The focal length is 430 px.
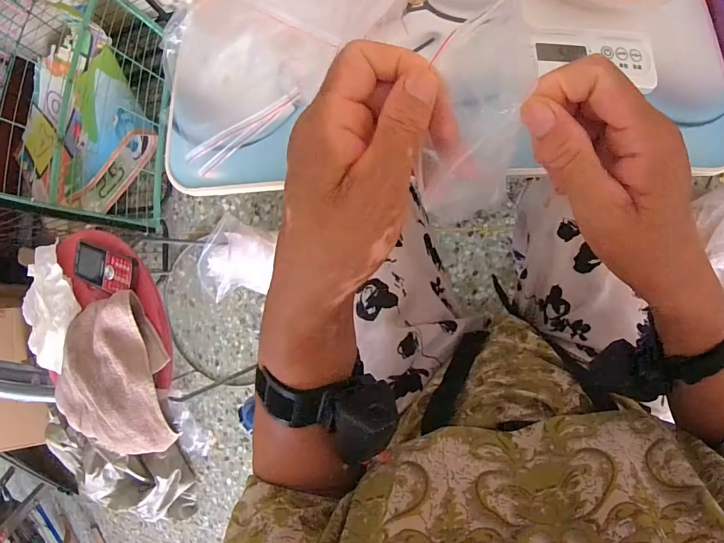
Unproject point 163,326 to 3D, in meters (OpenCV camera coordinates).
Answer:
(-0.259, 0.077, 0.516)

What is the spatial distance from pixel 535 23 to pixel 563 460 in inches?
13.79

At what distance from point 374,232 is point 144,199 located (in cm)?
99.8

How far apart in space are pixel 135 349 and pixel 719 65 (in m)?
0.737

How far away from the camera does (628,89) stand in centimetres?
14.3

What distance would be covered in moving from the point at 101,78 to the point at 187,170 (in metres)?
0.841

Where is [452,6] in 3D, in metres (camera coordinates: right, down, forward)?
(0.098, -0.306, 0.422)

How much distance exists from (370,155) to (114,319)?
1.467 feet

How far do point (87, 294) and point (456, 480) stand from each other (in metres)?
0.554

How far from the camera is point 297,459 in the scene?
0.892 ft

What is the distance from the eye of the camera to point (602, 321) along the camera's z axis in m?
0.376

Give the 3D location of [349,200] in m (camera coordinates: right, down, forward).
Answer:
(-0.005, -0.030, 0.178)

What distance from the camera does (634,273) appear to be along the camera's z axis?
177 millimetres

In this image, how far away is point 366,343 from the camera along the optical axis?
42.7 cm

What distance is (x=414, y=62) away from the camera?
0.183 meters

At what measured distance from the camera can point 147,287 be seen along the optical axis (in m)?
0.522

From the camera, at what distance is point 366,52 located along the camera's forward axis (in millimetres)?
183

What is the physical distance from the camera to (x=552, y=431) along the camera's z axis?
0.264 metres

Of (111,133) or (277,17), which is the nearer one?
(277,17)
